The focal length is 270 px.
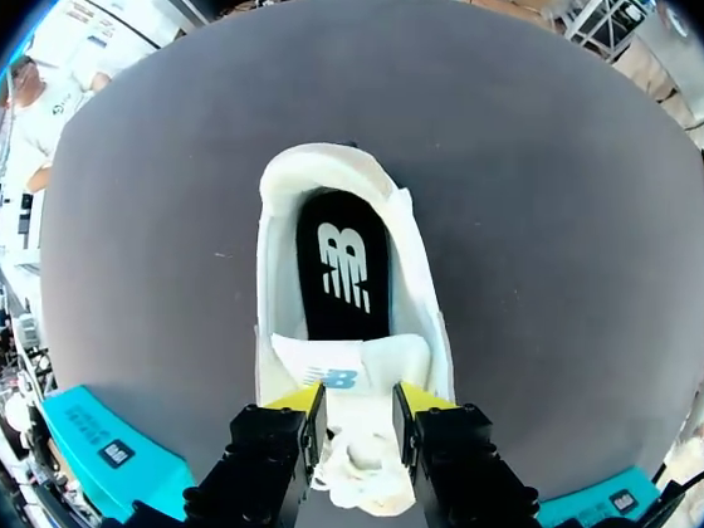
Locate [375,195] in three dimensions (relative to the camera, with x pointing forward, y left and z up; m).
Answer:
(0.105, -0.009, 0.028)

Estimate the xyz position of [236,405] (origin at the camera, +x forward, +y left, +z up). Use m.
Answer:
(0.229, 0.121, -0.144)

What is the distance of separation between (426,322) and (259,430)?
85mm

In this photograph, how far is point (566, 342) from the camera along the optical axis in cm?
18.2

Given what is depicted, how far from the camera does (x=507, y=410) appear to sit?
0.191 m

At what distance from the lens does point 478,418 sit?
73mm

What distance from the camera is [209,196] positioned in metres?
0.228

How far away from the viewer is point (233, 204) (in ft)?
0.735

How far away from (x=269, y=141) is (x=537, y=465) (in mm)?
451

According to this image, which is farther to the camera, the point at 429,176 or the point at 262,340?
the point at 429,176

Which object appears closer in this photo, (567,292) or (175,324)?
(567,292)

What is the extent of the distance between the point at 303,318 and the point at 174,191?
209mm

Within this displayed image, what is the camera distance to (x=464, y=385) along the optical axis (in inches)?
7.76

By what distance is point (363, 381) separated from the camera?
4.61 inches

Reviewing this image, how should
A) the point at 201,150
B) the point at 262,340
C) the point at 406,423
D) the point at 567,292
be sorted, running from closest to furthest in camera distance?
1. the point at 406,423
2. the point at 262,340
3. the point at 567,292
4. the point at 201,150

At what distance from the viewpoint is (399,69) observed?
20.1 centimetres

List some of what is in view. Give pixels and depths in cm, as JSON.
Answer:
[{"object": "white tongue", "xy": [352, 375], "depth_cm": 11.7}]

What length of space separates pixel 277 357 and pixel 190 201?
0.664 feet
